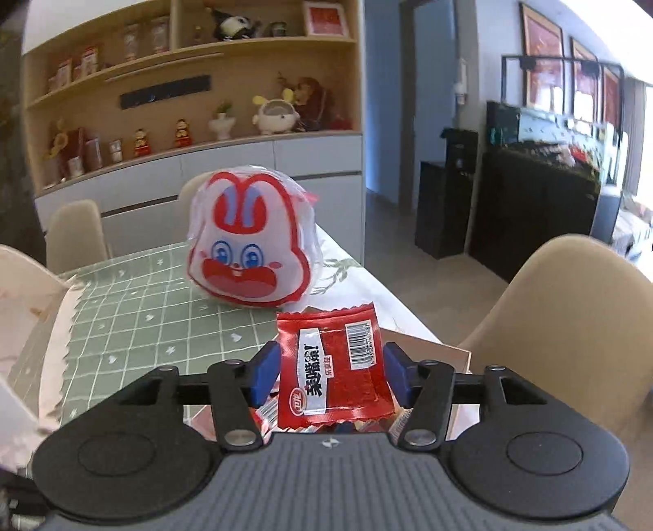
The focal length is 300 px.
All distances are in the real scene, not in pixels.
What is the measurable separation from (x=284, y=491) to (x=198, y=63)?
1700 millimetres

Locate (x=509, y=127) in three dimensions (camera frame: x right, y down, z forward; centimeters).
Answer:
(125.6, -105.3, 167.6)

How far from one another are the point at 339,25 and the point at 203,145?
862mm

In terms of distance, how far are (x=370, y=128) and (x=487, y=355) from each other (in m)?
3.089

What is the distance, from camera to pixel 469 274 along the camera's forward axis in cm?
209.8

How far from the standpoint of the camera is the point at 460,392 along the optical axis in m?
0.085

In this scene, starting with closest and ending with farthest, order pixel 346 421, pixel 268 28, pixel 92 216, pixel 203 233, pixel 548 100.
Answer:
pixel 346 421 < pixel 203 233 < pixel 92 216 < pixel 268 28 < pixel 548 100

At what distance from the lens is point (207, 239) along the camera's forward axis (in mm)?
421

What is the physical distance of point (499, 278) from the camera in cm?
202.8

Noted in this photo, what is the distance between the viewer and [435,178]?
2087 millimetres

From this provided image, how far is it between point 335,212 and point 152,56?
117.7 centimetres

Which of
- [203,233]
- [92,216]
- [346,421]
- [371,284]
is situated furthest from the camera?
[92,216]

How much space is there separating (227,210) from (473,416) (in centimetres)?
40.6

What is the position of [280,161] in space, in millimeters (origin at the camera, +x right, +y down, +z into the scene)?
(-224, -521, 1286)

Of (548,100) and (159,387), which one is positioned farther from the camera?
(548,100)

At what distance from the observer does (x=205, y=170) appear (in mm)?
1197

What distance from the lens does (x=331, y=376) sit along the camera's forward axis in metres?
0.130

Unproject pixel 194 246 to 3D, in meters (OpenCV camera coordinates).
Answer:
(-0.212, -0.047, 0.441)

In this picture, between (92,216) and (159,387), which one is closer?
(159,387)

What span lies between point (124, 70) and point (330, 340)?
5.087 feet

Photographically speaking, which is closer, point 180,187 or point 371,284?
point 371,284

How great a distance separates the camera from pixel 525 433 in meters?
0.050

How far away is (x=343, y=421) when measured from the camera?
0.123 meters
